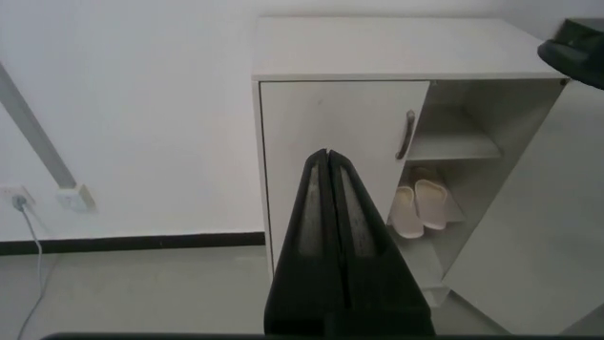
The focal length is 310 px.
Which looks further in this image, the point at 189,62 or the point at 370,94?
the point at 189,62

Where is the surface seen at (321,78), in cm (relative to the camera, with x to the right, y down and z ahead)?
(2.8, -13.6, 46.7)

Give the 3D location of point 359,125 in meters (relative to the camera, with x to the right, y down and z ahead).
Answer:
(0.097, -0.075, 0.532)

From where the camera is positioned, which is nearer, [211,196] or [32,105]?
[32,105]

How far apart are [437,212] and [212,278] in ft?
2.617

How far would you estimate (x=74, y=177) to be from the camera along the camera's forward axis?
958 mm

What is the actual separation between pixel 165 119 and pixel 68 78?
0.235 meters

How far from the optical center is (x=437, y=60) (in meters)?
0.519

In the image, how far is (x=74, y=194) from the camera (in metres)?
0.965

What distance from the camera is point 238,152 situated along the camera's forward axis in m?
0.934

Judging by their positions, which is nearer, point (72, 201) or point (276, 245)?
point (276, 245)

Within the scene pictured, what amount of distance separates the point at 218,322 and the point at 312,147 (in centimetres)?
77.9

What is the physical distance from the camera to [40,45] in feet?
2.337

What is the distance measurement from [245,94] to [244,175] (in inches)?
11.36

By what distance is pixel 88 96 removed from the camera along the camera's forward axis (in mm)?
795

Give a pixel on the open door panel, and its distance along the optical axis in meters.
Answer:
(533, 237), 0.705 meters

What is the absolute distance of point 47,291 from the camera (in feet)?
3.553

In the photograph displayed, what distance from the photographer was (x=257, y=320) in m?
1.029
